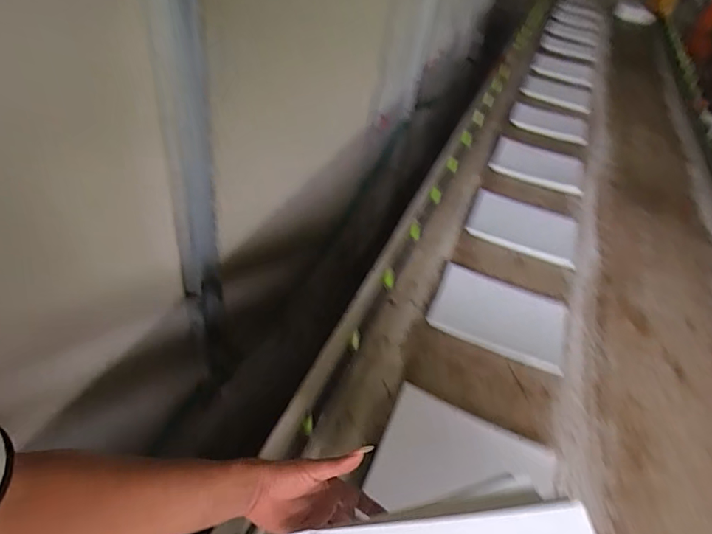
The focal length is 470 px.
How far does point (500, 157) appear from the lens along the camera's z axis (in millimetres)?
1414

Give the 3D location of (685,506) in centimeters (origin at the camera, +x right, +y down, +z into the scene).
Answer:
(52.5, 38.2, 74.4)

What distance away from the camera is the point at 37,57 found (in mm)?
508

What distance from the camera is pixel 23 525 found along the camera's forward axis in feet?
1.258

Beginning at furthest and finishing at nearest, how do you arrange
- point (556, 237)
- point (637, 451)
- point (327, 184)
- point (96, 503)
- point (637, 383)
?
point (327, 184)
point (556, 237)
point (637, 383)
point (637, 451)
point (96, 503)

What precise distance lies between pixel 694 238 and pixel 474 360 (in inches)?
32.24

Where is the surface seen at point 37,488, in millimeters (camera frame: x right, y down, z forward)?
(-269, 187, 393)

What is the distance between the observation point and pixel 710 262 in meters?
1.198

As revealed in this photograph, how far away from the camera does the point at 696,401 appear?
2.938 feet

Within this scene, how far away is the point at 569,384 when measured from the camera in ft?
2.875

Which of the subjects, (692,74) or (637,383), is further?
(692,74)

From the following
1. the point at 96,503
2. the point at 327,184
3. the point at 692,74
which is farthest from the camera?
the point at 692,74

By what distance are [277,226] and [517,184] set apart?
70.5 cm

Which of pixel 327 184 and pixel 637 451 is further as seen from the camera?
pixel 327 184

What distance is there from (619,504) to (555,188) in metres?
0.867

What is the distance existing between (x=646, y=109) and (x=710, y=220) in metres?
0.748

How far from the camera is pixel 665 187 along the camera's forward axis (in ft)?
4.720

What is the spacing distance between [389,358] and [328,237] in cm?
73.0

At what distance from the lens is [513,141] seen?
4.842ft

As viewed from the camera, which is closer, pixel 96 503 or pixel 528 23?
pixel 96 503

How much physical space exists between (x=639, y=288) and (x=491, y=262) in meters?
0.346

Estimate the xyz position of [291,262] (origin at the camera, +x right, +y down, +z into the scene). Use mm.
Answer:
(-195, -12, 1393)

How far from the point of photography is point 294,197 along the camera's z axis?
1.299 meters
